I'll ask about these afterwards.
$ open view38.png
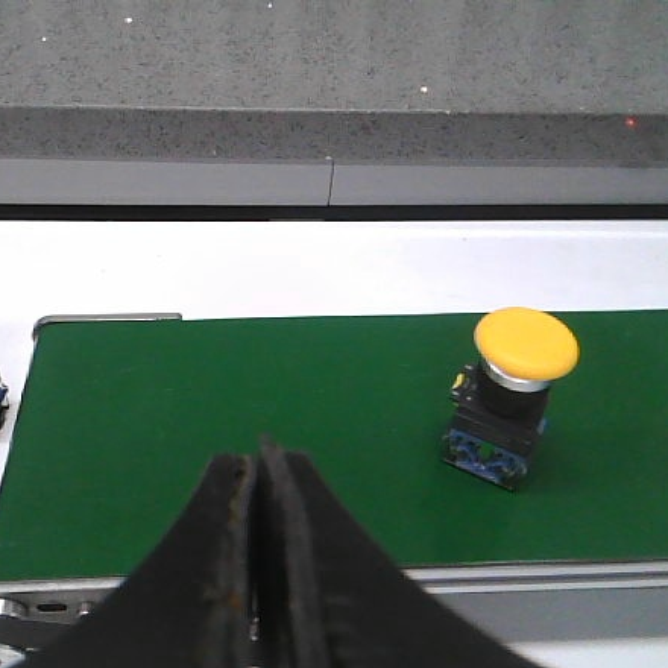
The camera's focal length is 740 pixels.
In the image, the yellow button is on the right.
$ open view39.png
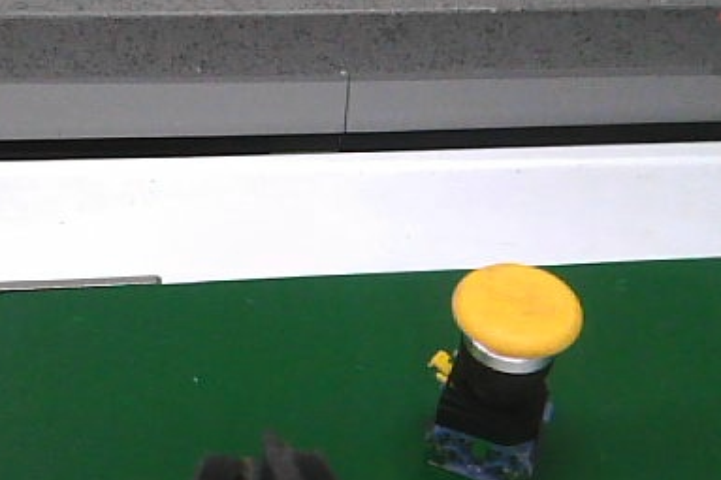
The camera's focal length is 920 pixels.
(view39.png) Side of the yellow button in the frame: right.
